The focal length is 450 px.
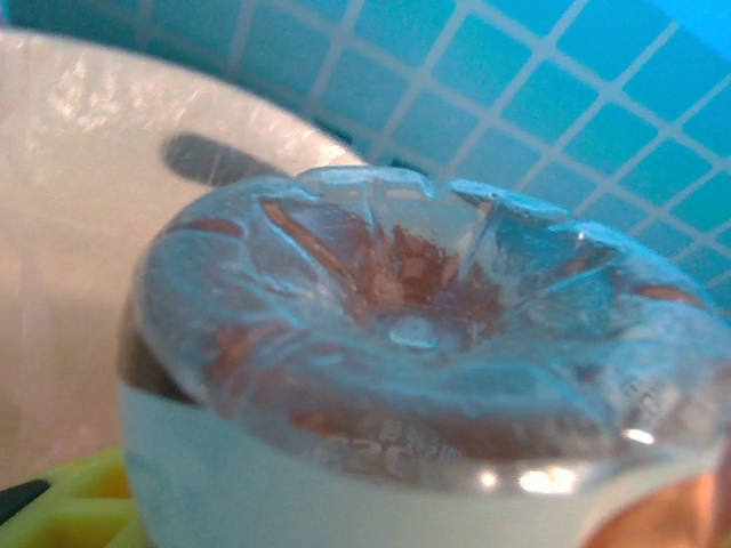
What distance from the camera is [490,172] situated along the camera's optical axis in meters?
0.225

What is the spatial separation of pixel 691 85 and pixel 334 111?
0.154 m

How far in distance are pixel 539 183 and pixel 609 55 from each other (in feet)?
0.214

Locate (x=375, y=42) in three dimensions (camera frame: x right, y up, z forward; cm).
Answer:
(0.4, 9.6, 18.3)

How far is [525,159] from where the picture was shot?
0.717 ft

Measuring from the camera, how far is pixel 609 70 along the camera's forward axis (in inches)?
7.27

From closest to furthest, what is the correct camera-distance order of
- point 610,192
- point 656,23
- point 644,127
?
point 656,23 < point 644,127 < point 610,192

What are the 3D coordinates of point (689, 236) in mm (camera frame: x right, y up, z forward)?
(182, 20, 247)

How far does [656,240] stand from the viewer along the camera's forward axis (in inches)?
9.80

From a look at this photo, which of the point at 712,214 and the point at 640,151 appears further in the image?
the point at 712,214

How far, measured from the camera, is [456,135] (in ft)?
0.694

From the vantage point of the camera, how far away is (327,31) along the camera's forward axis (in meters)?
0.181

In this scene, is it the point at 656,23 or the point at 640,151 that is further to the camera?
the point at 640,151

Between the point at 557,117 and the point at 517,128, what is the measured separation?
0.018m

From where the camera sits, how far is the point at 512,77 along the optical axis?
7.46 inches

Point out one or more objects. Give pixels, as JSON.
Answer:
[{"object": "brown-tinted bottle", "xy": [423, 331]}]

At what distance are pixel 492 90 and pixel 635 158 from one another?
81mm

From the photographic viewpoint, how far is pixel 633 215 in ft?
0.782
